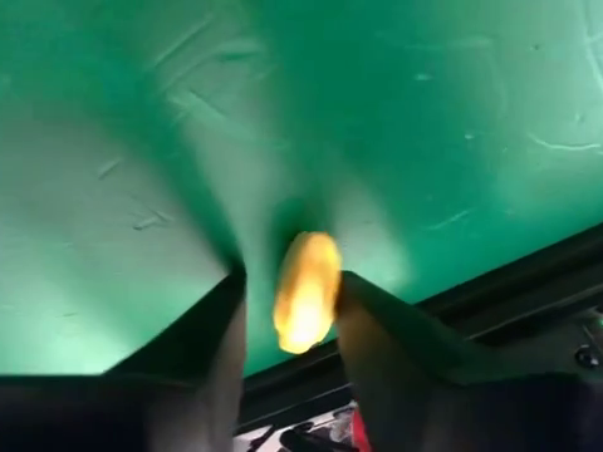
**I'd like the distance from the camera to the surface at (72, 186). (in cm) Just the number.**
8

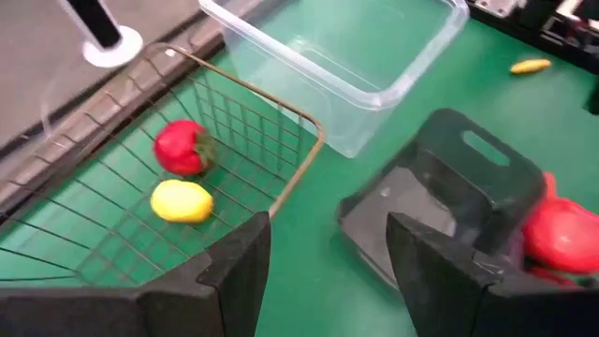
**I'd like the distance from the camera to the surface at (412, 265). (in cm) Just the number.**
9

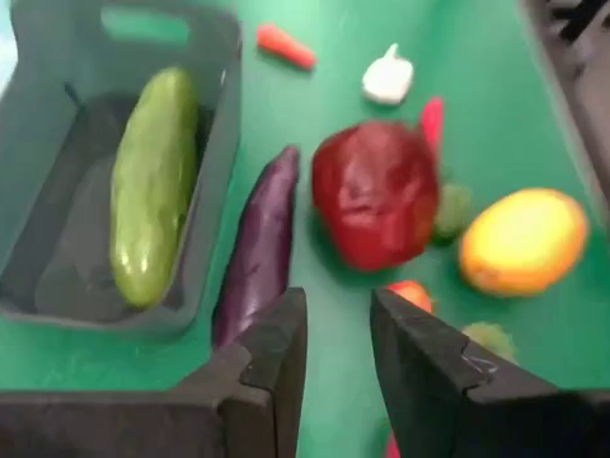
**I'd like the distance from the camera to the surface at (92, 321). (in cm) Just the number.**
24

